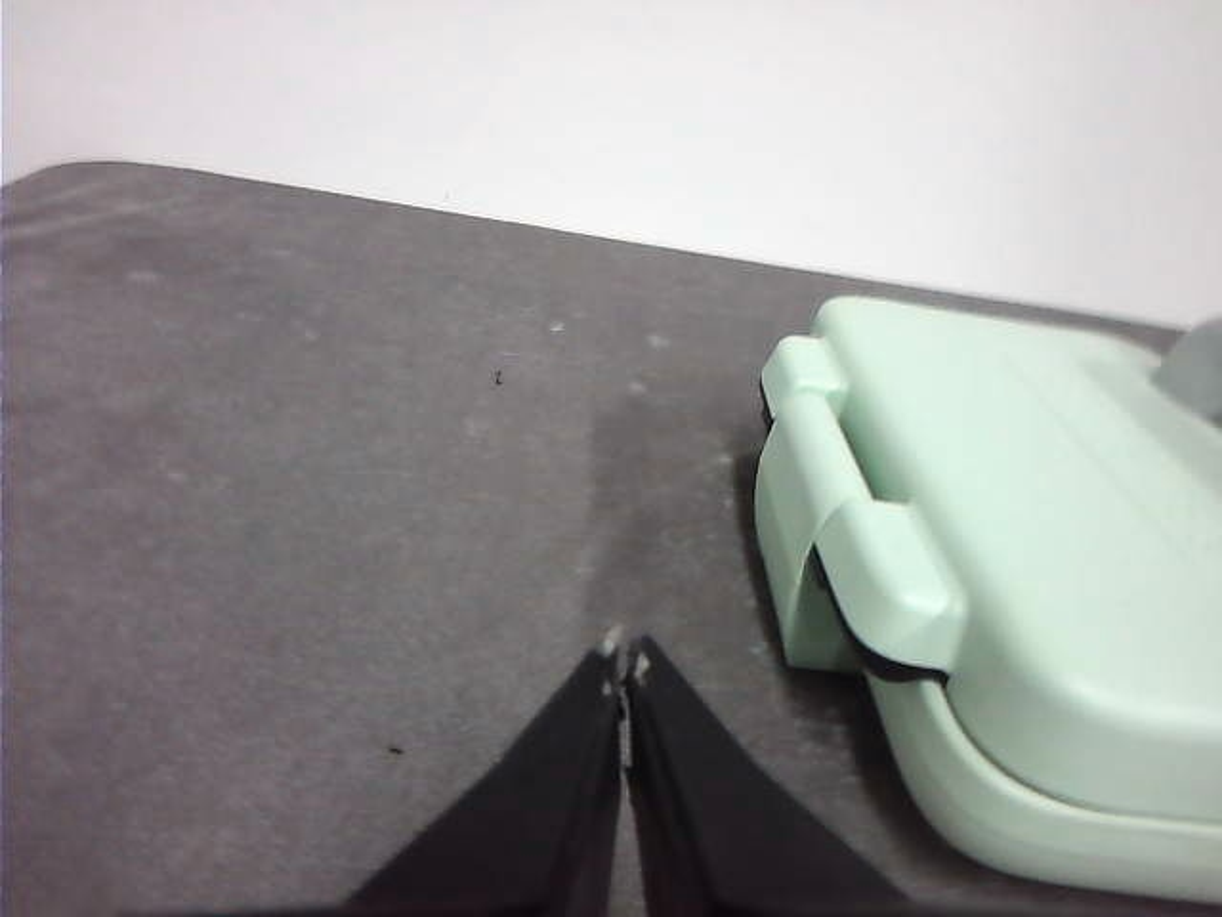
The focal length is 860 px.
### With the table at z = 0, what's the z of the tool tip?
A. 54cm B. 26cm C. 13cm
C.

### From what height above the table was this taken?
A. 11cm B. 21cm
B.

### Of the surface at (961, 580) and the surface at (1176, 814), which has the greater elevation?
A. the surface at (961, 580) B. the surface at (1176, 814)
A.

